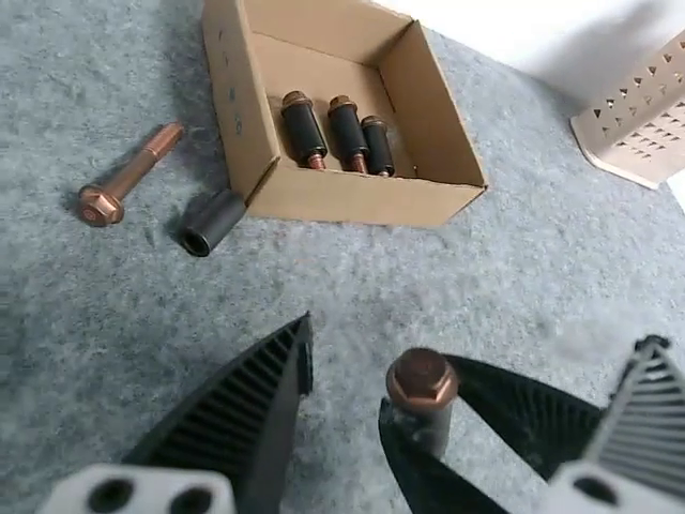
What's the range from the camera to the spot at pixel (598,372)?
That's 35.3 cm.
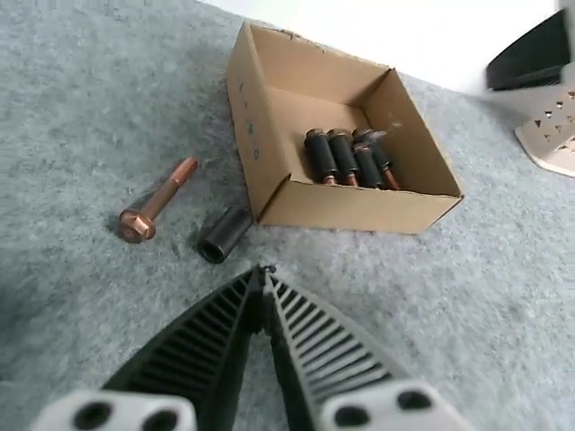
What's the range from the camera to the spot at pixel (539,96)?
That's 58.8 cm.
